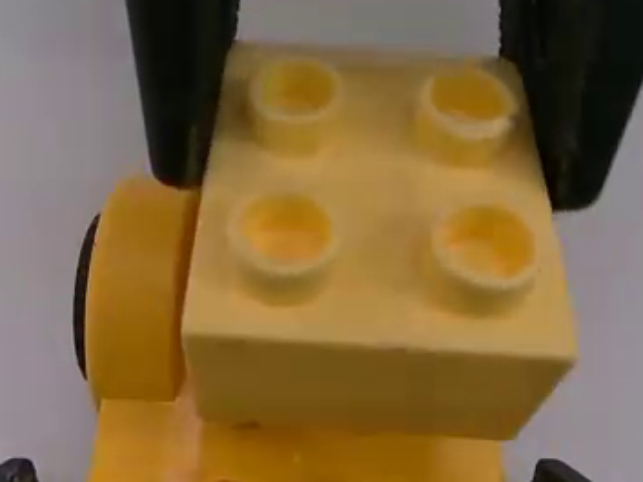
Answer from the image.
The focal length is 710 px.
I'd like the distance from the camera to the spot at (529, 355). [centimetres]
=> 6.3 centimetres
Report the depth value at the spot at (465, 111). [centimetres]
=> 7.6 centimetres
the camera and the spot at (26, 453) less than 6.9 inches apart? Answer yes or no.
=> Yes
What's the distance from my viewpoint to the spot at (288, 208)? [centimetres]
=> 6.5 centimetres
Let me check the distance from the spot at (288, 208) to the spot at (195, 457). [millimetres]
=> 38 millimetres
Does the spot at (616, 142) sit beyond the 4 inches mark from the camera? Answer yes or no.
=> No
